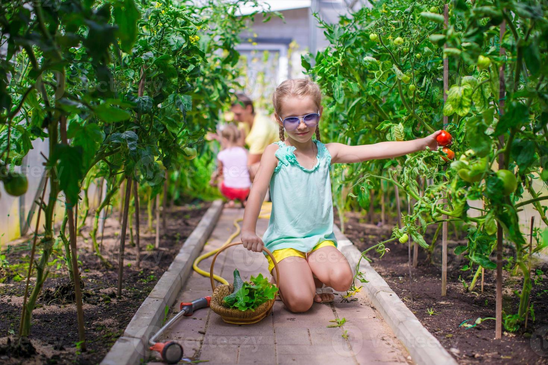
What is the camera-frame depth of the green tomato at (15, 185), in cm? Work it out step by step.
Opposite edges: (3, 184), (28, 184)
True span parallel to the image plane ≈ 8.7 cm
Span in the image = 28 − 3 = 25 px
Focal length ≈ 460 px
Distance from the camera = focal length × true span / span in the image = 460 × 8.7 / 25 = 160.1 cm
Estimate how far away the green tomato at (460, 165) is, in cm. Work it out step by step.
Opposite edges: (450, 165), (468, 164)
True span parallel to the image plane ≈ 6.7 cm
Span in the image = √((468 − 450)² + (165 − 164)²) = 18 px
Distance from the camera = focal length × true span / span in the image = 460 × 6.7 / 18 = 171.2 cm
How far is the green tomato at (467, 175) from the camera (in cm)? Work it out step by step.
Opposite edges: (457, 172), (481, 179)
True span parallel to the image plane ≈ 9.1 cm
Span in the image = √((481 − 457)² + (179 − 172)²) = 25 px
Distance from the camera = focal length × true span / span in the image = 460 × 9.1 / 25 = 167.4 cm
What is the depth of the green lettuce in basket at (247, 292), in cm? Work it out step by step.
Opposite edges: (232, 284), (276, 293)
True span parallel to the image plane ≈ 21.9 cm
Span in the image = √((276 − 232)² + (293 − 284)²) = 45 px
Distance from the camera = focal length × true span / span in the image = 460 × 21.9 / 45 = 223.9 cm
